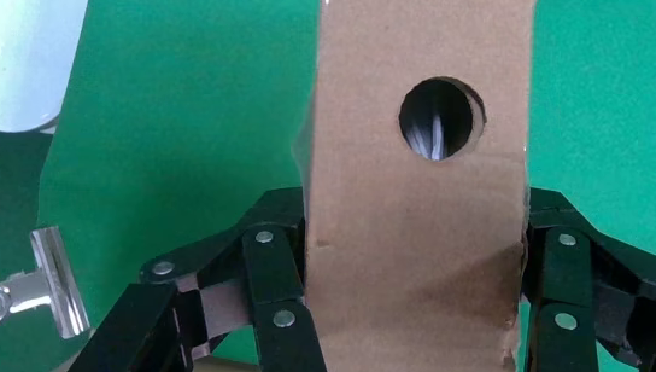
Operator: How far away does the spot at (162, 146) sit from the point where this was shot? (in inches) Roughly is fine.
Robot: around 16 in
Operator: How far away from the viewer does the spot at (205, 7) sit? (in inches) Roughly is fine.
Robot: around 15 in
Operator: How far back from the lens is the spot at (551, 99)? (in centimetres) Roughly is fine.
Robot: around 36 cm
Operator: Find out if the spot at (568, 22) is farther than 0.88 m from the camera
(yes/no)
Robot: no
